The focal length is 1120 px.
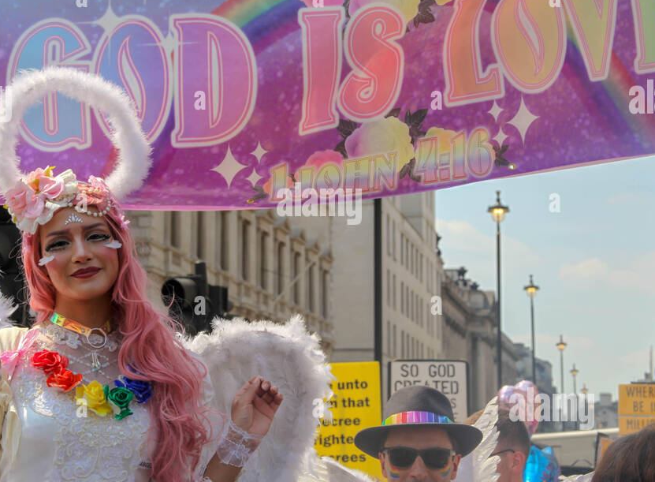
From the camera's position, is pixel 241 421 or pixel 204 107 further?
pixel 204 107

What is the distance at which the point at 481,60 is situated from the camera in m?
4.79

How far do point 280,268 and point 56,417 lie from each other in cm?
4149

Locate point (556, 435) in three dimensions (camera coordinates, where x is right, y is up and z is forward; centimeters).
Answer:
(548, -467, 2682)

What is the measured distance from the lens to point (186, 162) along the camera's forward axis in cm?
471

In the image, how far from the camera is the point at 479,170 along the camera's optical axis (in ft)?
15.3

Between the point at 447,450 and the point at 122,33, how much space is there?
88.4 inches

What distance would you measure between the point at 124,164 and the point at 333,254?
53928 millimetres

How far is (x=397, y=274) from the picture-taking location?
6766cm

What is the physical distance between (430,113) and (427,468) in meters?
1.48

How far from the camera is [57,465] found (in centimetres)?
328

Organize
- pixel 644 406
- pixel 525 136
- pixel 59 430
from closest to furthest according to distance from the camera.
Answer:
1. pixel 59 430
2. pixel 525 136
3. pixel 644 406

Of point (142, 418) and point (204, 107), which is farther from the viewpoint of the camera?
point (204, 107)

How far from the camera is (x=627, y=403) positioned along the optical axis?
46.7 ft

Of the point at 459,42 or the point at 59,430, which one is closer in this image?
the point at 59,430

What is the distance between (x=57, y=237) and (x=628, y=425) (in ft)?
36.9

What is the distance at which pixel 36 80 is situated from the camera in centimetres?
365

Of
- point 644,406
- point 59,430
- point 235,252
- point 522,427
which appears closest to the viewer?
point 59,430

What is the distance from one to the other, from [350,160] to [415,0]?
2.50 ft

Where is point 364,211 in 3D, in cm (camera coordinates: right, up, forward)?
(204, 165, 6167)

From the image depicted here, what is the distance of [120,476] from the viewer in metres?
3.33

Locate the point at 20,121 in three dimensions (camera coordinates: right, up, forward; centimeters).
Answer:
(-102, 39, 370)

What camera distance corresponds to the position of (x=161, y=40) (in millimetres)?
4834
